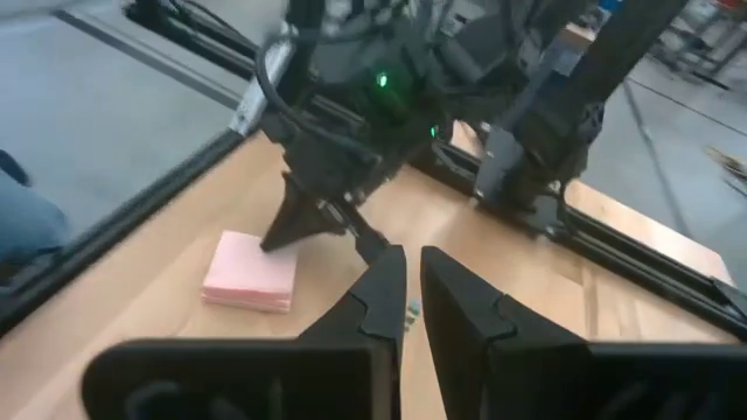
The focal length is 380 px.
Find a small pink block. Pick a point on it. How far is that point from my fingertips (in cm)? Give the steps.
Where the fingertips would meet: at (409, 272), depth: about 10.9 cm
Small pink block: at (250, 275), depth: about 34.0 cm
Forward = object depth - fingertip depth = 34.0 - 10.9 = 23.1 cm
Right of the fingertips: about -12.1 cm
Down from the fingertips: about 4.3 cm
Straight-line distance = sqrt(forward^2 + right^2 + down^2) = sqrt(23.1^2 + (-12.1)^2 + 4.3^2) = 26.4 cm
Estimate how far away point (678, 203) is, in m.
2.695
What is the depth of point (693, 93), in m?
4.461
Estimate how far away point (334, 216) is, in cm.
33.9
